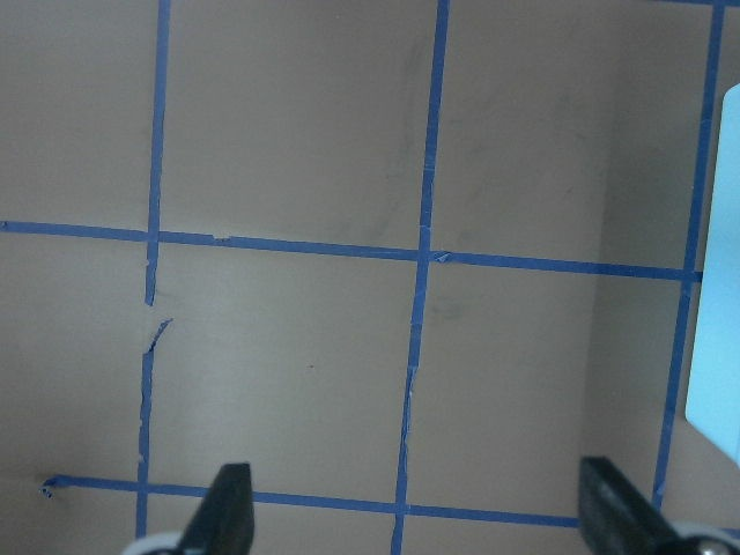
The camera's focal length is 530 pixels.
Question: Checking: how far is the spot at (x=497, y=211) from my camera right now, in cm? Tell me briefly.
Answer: Somewhere near 48 cm.

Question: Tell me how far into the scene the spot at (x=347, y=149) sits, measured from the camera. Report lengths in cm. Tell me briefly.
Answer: About 48 cm from the camera.

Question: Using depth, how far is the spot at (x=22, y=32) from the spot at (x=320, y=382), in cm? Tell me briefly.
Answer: Roughly 41 cm.

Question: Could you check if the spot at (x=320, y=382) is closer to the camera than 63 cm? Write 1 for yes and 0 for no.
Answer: 1

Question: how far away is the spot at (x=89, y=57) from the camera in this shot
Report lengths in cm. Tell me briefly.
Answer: About 47 cm.

